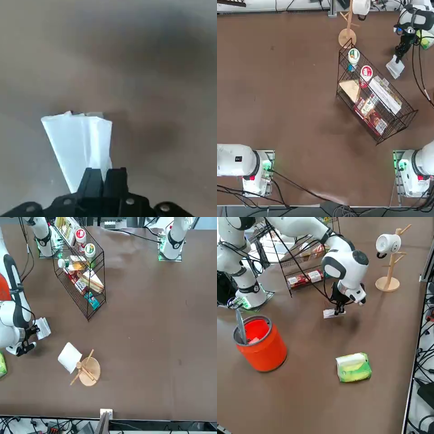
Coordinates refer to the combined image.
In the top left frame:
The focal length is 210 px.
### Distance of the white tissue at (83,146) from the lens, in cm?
21.2 cm.

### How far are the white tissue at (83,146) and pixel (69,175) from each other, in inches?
About 1.8 in, straight-line.

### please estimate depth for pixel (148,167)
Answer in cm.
20.5 cm from the camera.

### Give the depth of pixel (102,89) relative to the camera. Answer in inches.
Around 7.2 in.

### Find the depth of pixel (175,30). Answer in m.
Roughly 0.149 m.

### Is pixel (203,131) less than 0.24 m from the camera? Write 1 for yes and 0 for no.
1

